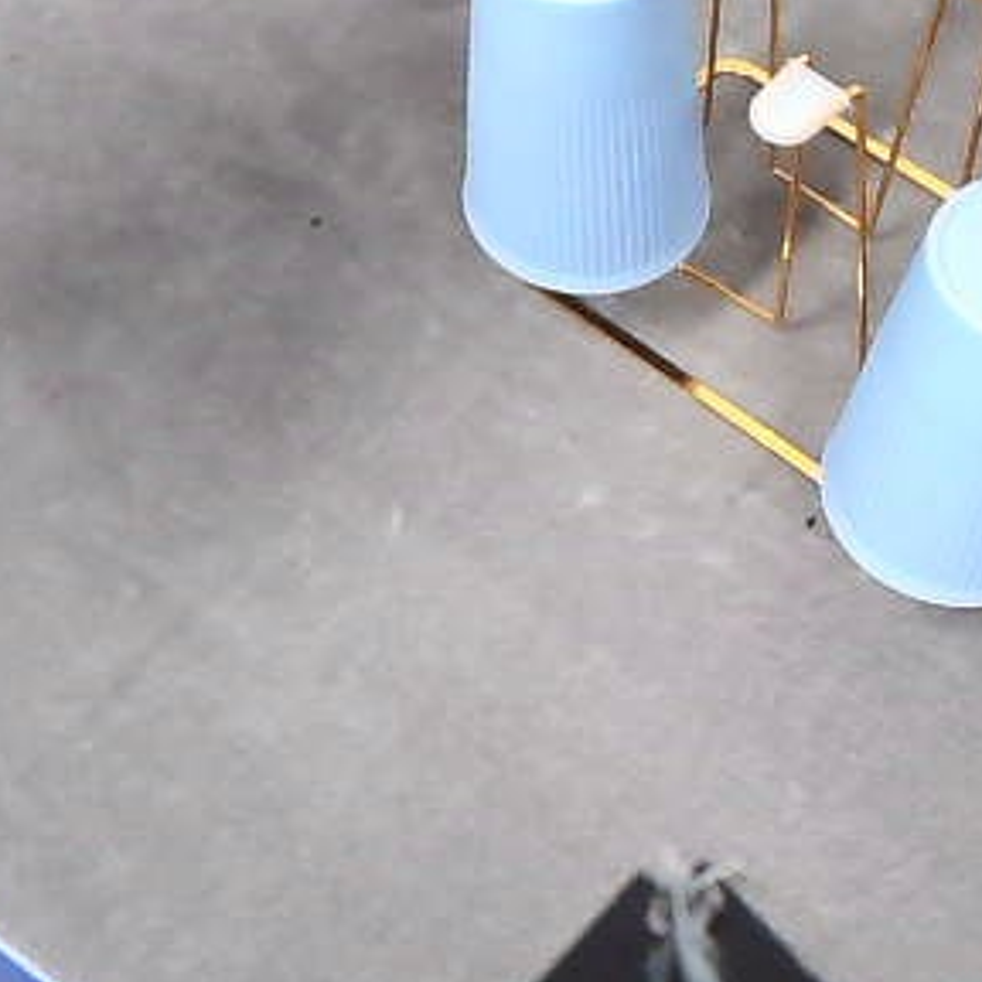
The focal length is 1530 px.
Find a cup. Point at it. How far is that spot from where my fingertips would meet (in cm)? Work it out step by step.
Where the fingertips would meet: pixel (690, 909), depth ≈ 13.4 cm
Cup: pixel (584, 192), depth ≈ 45.2 cm
Forward = object depth - fingertip depth = 45.2 - 13.4 = 31.8 cm
Right of the fingertips ≈ -3.1 cm
Down from the fingertips ≈ -15.0 cm
Straight-line distance = √(forward² + right² + down²) = √(31.8² + (-3.1)² + (-15.0)²) = 35.3 cm
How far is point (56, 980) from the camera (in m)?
0.445
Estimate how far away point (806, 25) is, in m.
0.598
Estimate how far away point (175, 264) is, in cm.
54.9
